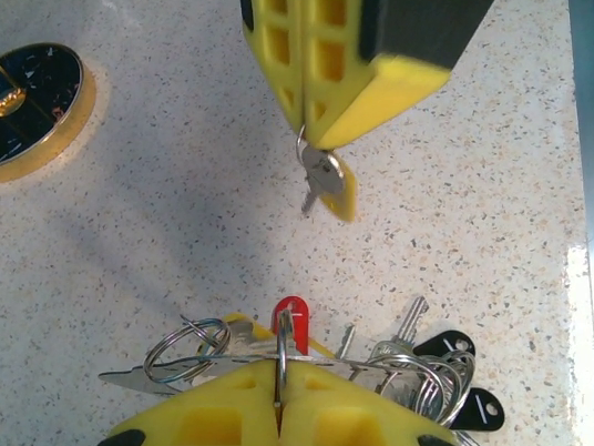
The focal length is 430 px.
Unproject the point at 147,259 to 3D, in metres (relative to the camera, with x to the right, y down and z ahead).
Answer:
(-0.108, 0.026, 0.308)

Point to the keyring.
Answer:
(282, 365)

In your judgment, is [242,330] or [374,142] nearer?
[242,330]

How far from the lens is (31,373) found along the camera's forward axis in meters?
0.28

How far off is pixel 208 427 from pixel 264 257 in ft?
0.72

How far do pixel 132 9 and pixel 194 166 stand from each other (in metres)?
0.24

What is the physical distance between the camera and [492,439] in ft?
0.72

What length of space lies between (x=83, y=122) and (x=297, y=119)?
0.33 metres

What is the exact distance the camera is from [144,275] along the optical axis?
0.30 metres

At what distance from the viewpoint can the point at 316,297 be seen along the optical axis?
27.2 cm

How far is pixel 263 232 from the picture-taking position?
0.30 m

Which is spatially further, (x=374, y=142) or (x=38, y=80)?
(x=38, y=80)

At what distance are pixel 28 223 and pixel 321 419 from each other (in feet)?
1.17

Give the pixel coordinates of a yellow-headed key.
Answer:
[333, 185]

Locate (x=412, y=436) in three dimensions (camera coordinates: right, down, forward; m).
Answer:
(0.017, 0.031, 0.063)

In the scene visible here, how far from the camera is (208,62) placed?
391 millimetres

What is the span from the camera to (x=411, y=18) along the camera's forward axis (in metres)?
0.10

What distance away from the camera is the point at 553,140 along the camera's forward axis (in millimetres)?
291

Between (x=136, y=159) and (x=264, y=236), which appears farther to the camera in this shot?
(x=136, y=159)
